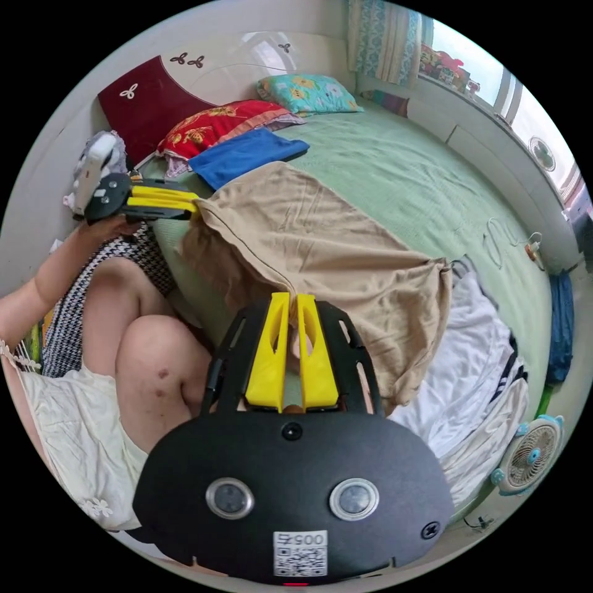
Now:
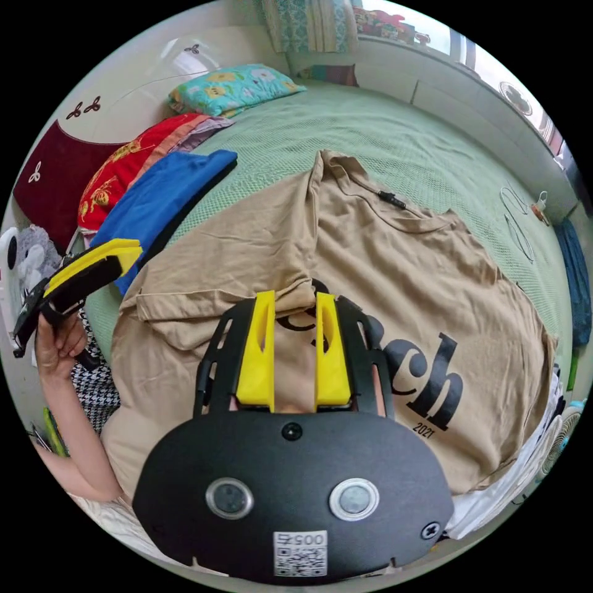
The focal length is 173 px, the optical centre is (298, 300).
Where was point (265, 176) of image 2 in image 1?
[324, 166]
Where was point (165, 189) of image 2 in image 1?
[258, 150]
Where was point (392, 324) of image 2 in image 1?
[373, 240]
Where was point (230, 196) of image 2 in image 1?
[302, 168]
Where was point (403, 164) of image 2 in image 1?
[407, 180]
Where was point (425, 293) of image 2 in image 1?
[395, 235]
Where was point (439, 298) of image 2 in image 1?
[403, 240]
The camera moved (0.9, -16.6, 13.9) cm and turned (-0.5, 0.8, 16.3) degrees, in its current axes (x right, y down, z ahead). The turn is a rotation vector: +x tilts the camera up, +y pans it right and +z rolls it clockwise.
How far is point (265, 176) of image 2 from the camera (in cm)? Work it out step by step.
Same point in image 1: (324, 166)
Lens distortion: too large to triangulate
Depth ≈ 21.2 cm
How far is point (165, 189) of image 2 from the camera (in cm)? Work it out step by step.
Same point in image 1: (258, 150)
Lens distortion: too large to triangulate
Depth ≈ 20.7 cm
